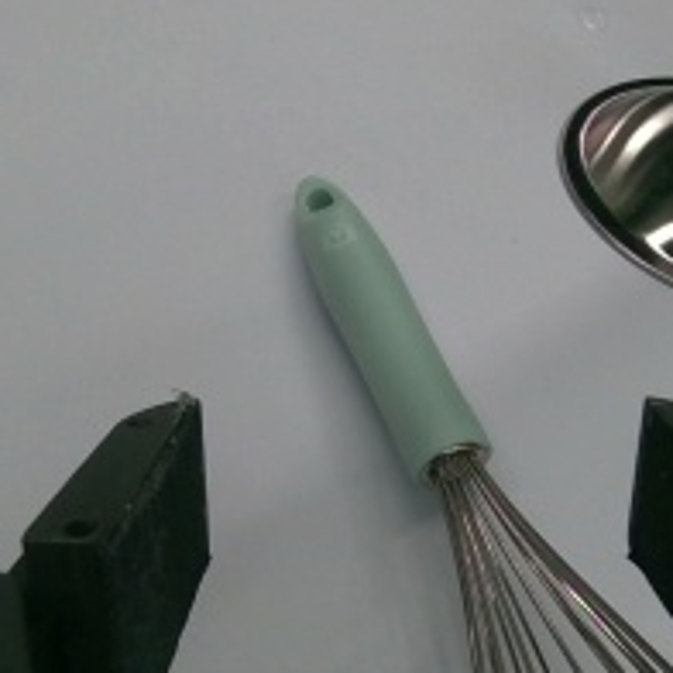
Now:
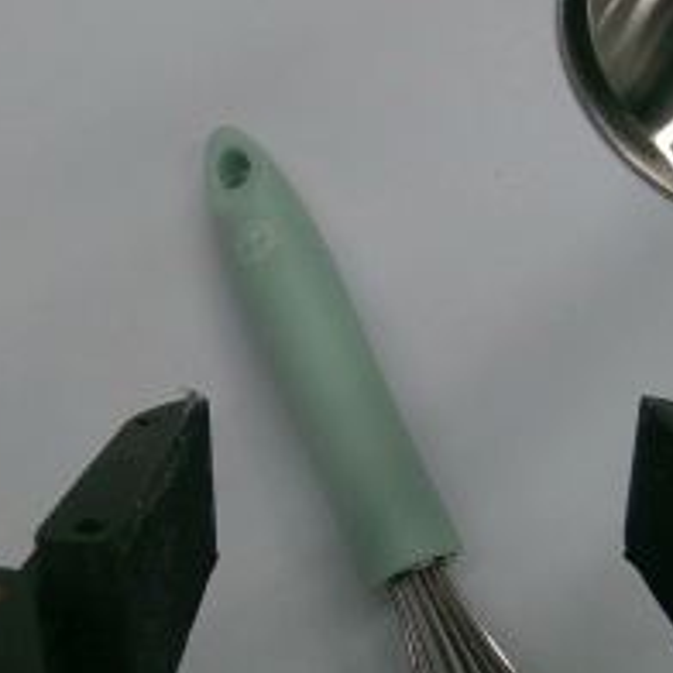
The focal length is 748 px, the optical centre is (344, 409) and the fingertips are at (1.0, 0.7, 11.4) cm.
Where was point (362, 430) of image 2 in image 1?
[412, 358]
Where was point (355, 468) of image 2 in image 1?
[404, 381]
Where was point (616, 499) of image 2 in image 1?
[619, 502]
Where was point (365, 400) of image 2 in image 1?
[417, 341]
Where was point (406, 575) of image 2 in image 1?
[447, 459]
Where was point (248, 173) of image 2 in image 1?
[331, 203]
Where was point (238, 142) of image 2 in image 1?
[324, 186]
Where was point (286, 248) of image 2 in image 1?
[362, 245]
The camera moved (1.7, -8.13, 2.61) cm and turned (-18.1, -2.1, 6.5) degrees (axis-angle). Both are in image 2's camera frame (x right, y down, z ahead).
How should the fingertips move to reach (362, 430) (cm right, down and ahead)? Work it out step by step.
Match in image 1: (412, 358)
Lens distortion: small
With the camera's turn undone = (412, 358) rotated by (18.1, 2.1, -6.5) degrees = (425, 97)
Disparity in y = 97 - 430 = -333 px
Pixels from centre = 97 - 409 = -312 px
Depth = (focal length × move down - pixels from centre × move ahead) / disparity = (748 × (-8.13) - (-312) × 2.61) / (-333) = (-6081.24 - (-814.32)) / (-333) = -5266.92 / (-333) = 15.8 cm
Right of the camera = (x - centre x) × depth / focal length = (362 - 344) × 15.8 / 748 = 0.4 cm
Down from the camera = (y - centre y) × depth / focal length = (430 - 409) × 15.8 / 748 = 0.4 cm
From the fingertips = (right, down, depth) - fingertips = (0.4, 0.4, 15.8) - (1.0, 0.7, 11.4) = (-0.6, -0.3, 4.4) cm
Between the fingers? no
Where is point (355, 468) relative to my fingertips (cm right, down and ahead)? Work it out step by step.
Match in image 1: (404, 381)
Lens distortion: small
With the camera's turn undone = (404, 381) rotated by (18.1, 2.1, -6.5) degrees = (419, 124)
Disparity in y = 124 - 468 = -344 px
Pixels from centre = 124 - 409 = -285 px
Depth = (focal length × move down - pixels from centre × move ahead) / disparity = (748 × (-8.13) - (-285) × 2.61) / (-344) = (-6081.24 - (-743.85)) / (-344) = -5337.39 / (-344) = 15.5 cm
Right of the camera = (x - centre x) × depth / focal length = (355 - 344) × 15.5 / 748 = 0.2 cm
Down from the camera = (y - centre y) × depth / focal length = (468 - 409) × 15.5 / 748 = 1.2 cm
From the fingertips = (right, down, depth) - fingertips = (0.2, 1.2, 15.5) - (1.0, 0.7, 11.4) = (-0.8, 0.5, 4.1) cm
Between the fingers? no
